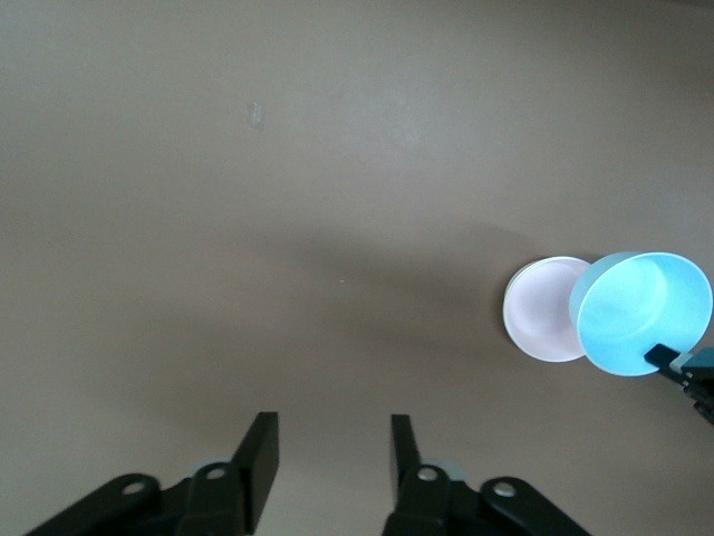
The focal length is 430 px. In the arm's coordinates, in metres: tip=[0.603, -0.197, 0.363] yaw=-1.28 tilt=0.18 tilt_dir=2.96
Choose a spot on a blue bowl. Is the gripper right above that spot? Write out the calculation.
Blue bowl: pixel (636, 300)
Going straight down, the gripper lands at: (376, 249)
Error right in the image: about 0.288 m
Error up in the image: about -0.051 m
Image right, in the arm's axes = (cos(yaw), sin(yaw)) = (cos(-1.28), sin(-1.28)) = (0.287, -0.958)
Image up, in the arm's axes = (-sin(yaw), cos(yaw)) = (0.958, 0.287)
Move = error right * image right + error up * image up = 0.288 * (0.287, -0.958) + (-0.051) * (0.958, 0.287) = (0.034, -0.291) m
Target = tip + move = (0.603, -0.197) + (0.034, -0.291) = (0.637, -0.488) m
Length of the move = sqrt(0.034^2 + (-0.291)^2) = 0.293 m
Lined up (within 0.02 m)? 0.293 >= 0.02, so no
